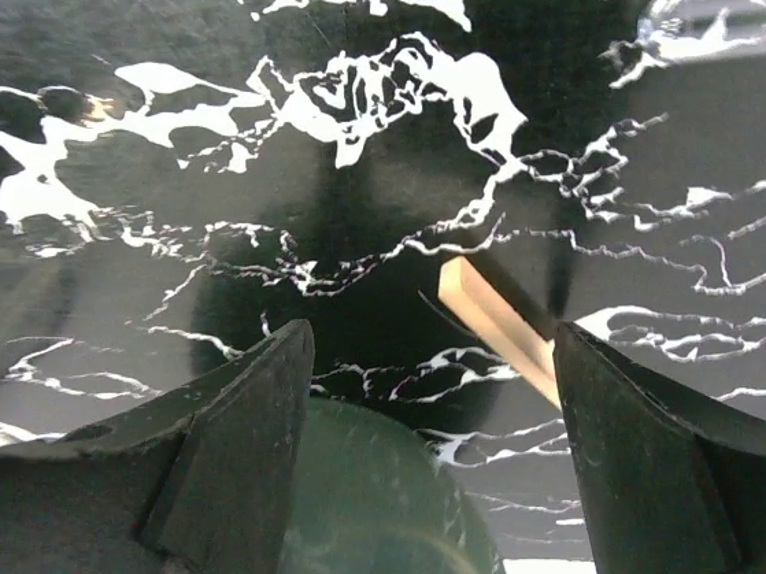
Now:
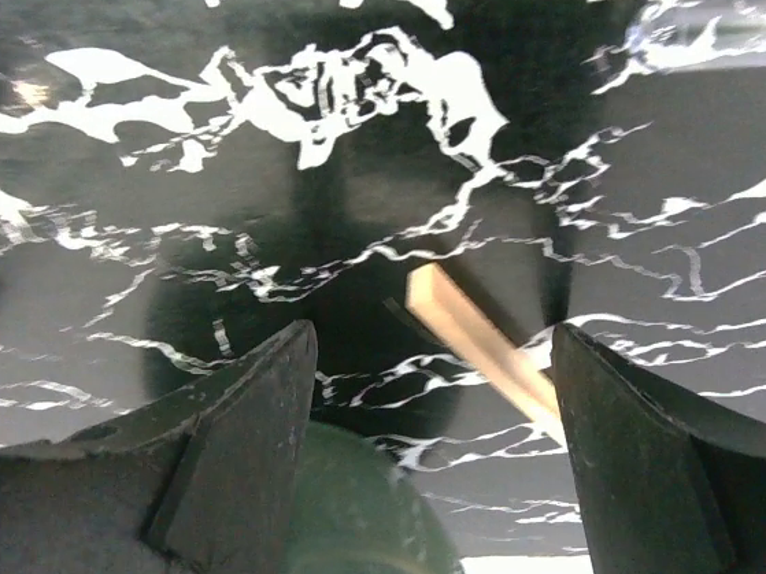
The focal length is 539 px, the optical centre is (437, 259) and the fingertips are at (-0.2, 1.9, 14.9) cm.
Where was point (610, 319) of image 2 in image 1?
[640, 312]
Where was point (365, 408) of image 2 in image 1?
[402, 402]
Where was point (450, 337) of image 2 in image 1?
[481, 331]
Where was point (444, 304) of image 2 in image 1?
[474, 297]
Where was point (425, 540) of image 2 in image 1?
[464, 527]
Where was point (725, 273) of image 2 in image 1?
[755, 263]
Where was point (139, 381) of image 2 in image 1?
[190, 373]
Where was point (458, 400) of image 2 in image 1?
[492, 394]
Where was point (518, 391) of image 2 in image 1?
[550, 385]
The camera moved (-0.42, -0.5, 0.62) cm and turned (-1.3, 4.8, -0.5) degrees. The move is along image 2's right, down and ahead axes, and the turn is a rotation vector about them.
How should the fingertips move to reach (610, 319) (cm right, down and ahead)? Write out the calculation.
Same point in image 1: (640, 312)
Lens distortion: small
Without the rotation = (640, 312) rotated by (1.3, -4.8, 0.5) degrees = (589, 300)
Parallax in x = 589 − 610 = -21 px
Pixels from centre = 589 − 437 = 152 px
Depth = (focal length × move right − pixels from centre × move ahead) / parallax = (539 × (-0.42) − 152 × 0.62) / (-21) = (-226.38 − 94.24) / (-21) = -320.62 / (-21) = 15.3 cm
Right of the camera = (x − centre x) × depth / focal length = (610 − 437) × 15.3 / 539 = 4.9 cm
Down from the camera = (y − centre y) × depth / focal length = (319 − 259) × 15.3 / 539 = 1.7 cm
From the fingertips = (right, down, depth) − fingertips = (4.9, 1.7, 15.3) − (-0.2, 1.9, 14.9) = (5.1, -0.2, 0.4) cm
Between the fingers? no
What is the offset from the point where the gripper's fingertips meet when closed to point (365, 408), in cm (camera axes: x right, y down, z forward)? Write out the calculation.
Same point in image 1: (402, 402)
Lens distortion: small, but there's too little parallax to triangulate reliably
Estimated depth ≈ 18.1 cm
Right of the camera = (x − centre x) × depth / focal length = (365 − 437) × 18.1 / 539 = -2.4 cm
Down from the camera = (y − centre y) × depth / focal length = (408 − 259) × 18.1 / 539 = 5.0 cm
From the fingertips = (right, down, depth) − fingertips = (-2.4, 5.0, 18.1) − (-0.2, 1.9, 14.9) = (-2.2, 3.1, 3.2) cm
Between the fingers? no
